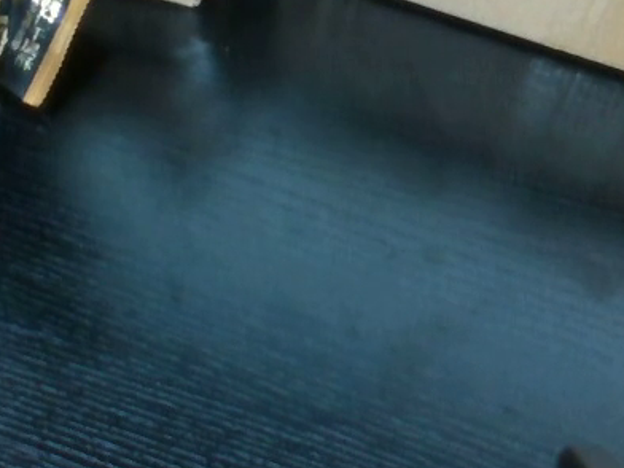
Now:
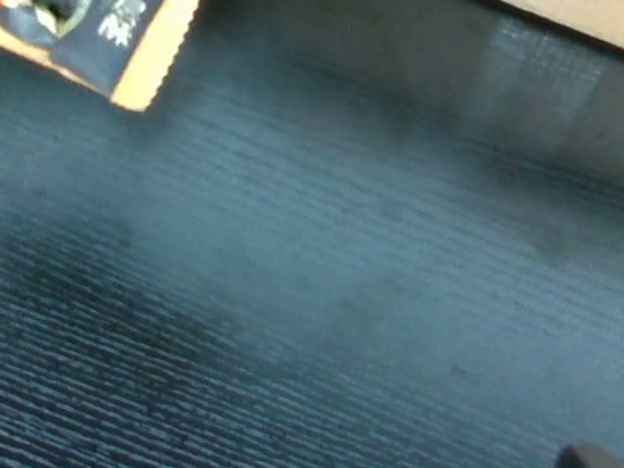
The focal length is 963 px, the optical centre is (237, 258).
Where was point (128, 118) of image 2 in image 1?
[173, 178]
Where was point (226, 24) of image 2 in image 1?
[264, 82]
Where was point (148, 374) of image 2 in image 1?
[206, 426]
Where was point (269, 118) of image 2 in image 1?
[310, 170]
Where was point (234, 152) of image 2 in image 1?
[278, 204]
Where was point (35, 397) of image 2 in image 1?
[99, 452]
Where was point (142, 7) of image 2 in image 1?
moved
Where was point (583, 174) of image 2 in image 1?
[623, 208]
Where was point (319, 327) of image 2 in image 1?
[369, 372]
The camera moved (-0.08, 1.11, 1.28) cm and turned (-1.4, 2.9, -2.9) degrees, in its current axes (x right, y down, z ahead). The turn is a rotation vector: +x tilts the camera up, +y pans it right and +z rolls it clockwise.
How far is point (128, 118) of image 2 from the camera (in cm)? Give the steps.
Match in image 1: (173, 178)
Lens distortion: small
With the camera's turn undone = (173, 178) rotated by (1.4, -2.9, 2.9) degrees = (128, 149)
Parallax in y = 149 - 118 = 31 px
Pixels from centre = 149 - 258 = -109 px
Depth = (focal length * move down - pixels from centre * move ahead) / parallax = (963 * 1.11 - (-109) * 1.28) / 31 = (1068.93 - (-139.52)) / 31 = 1208.45 / 31 = 39.0 cm
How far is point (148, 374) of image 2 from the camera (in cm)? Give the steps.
Match in image 1: (206, 426)
Lens distortion: small
With the camera's turn undone = (206, 426) rotated by (1.4, -2.9, 2.9) degrees = (149, 399)
Parallax in y = 399 - 374 = 25 px
Pixels from centre = 399 - 258 = 141 px
Depth = (focal length * move down - pixels from centre * move ahead) / parallax = (963 * 1.11 - 141 * 1.28) / 25 = (1068.93 - 180.48) / 25 = 888.45 / 25 = 35.5 cm
